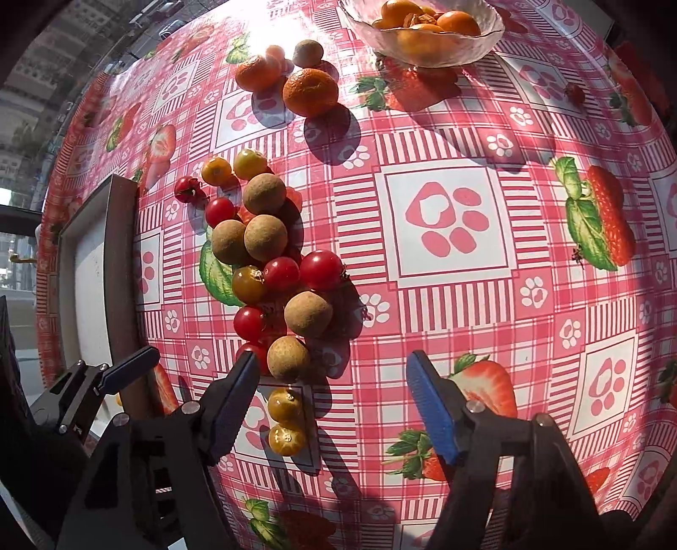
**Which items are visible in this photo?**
Cherry tomatoes, round brown fruits, orange citrus fruits, a clear bowl, a tray and a patterned tablecloth are visible.

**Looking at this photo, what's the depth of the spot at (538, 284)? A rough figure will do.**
4 inches, roughly.

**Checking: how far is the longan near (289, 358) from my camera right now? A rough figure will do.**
5 inches.

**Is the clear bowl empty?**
No, it contains orange fruit.

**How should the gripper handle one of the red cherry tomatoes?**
Grip it gently to avoid crushing it.

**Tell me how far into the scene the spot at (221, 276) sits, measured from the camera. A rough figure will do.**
Estimated at 6 inches.

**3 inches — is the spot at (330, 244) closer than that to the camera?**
Nope

